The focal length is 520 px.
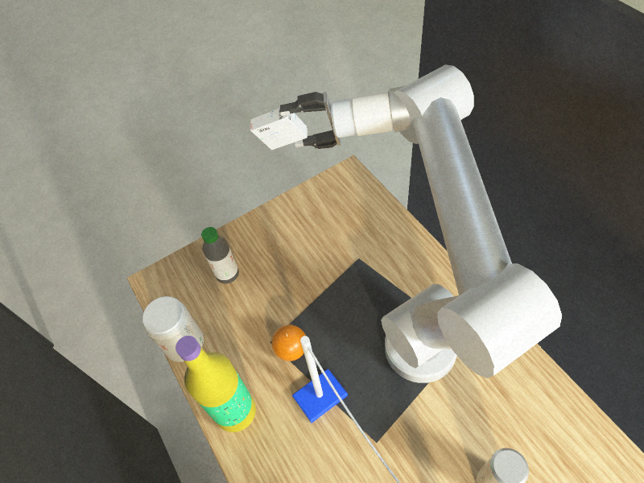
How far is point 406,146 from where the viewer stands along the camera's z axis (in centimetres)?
236.9

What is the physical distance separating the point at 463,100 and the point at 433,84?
0.197 ft

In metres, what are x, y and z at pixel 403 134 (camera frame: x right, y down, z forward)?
(0.151, -0.197, 0.966)

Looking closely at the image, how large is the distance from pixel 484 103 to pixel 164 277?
2.519 feet

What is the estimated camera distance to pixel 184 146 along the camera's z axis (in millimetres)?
2490

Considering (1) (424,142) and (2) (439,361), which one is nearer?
(1) (424,142)

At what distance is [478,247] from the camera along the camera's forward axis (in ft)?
2.254

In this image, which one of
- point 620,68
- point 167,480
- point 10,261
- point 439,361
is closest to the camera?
point 620,68

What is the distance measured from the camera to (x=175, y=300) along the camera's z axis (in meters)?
0.943

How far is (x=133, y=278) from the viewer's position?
1135 mm

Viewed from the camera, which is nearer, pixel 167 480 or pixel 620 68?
pixel 620 68

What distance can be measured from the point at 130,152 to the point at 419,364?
2.055m

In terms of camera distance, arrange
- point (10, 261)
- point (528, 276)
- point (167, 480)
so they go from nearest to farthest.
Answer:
1. point (528, 276)
2. point (167, 480)
3. point (10, 261)

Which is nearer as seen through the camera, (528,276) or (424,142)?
(528,276)

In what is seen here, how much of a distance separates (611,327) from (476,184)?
56.0 cm

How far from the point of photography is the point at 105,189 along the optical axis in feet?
7.791

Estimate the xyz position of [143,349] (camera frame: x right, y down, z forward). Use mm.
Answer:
(-653, 396, 1913)

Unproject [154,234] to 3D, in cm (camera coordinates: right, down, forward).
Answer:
(-70.5, -2.9, 220.7)

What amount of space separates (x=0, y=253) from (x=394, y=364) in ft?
6.468

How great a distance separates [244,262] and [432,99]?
1.708ft

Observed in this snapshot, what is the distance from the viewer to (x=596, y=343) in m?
1.158

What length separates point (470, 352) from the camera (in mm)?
646

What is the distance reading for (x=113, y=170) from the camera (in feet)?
8.002
